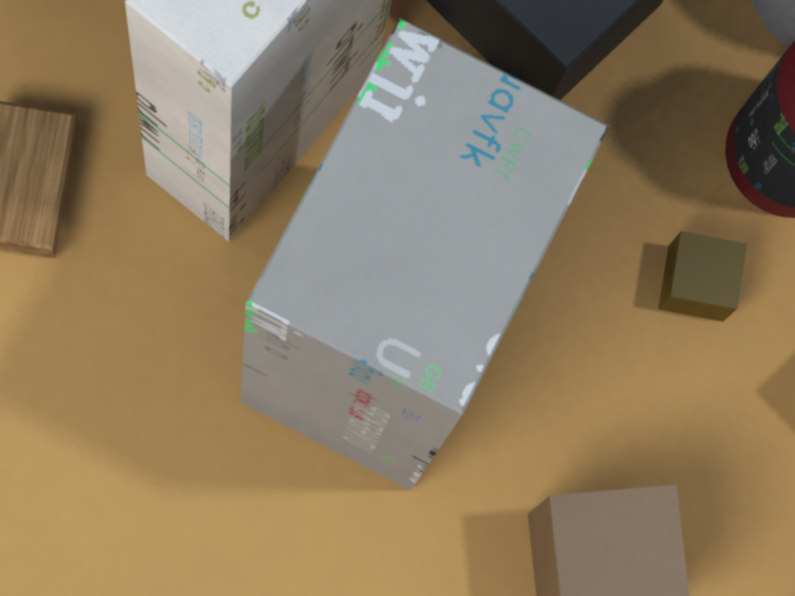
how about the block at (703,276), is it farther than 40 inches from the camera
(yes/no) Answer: no
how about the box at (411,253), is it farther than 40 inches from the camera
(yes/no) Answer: no
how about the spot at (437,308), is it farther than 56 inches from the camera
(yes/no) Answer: no
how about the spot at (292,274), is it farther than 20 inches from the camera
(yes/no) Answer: yes
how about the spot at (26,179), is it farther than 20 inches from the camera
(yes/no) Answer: yes
